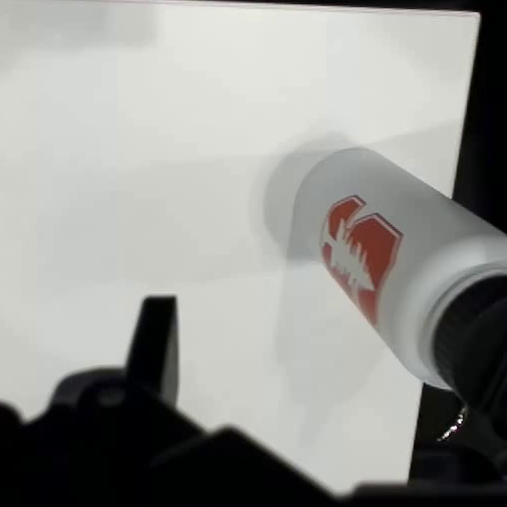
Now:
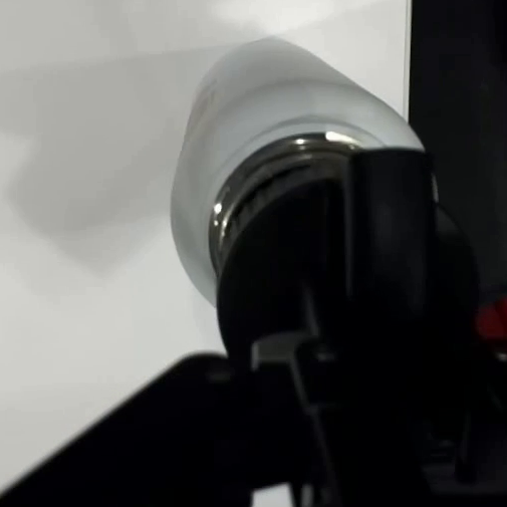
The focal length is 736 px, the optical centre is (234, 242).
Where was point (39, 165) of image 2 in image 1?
[176, 232]
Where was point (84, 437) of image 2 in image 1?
on the gripper
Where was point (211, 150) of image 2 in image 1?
[432, 277]
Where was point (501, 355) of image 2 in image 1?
on the gripper
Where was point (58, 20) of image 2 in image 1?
[208, 125]
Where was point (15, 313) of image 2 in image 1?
hidden
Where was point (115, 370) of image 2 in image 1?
[209, 390]
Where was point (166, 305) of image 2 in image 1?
[255, 340]
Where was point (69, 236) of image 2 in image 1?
[190, 287]
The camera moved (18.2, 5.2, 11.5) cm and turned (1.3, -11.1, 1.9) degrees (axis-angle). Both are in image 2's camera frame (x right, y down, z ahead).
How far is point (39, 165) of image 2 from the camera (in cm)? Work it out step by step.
Match in image 1: (176, 232)
Lens distortion: small
Corrected for the turn = (176, 232) rotated by (-1.3, 11.1, -1.9) degrees = (319, 248)
Parallax in x = 319 − 39 = 280 px
Pixels from centre = 319 − 234 = 85 px
Depth = (focal length × move right − pixels from centre × move ahead) / parallax = (736 × 18.2 − 85 × 11.5) / 280 = (13395.2 − 977.5) / 280 = 12417.7 / 280 = 44.3 cm
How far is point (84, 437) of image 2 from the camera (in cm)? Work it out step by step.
Match in image 1: it moves with the camera, so can't triangulate
Depth by eye ≈ 10.5 cm
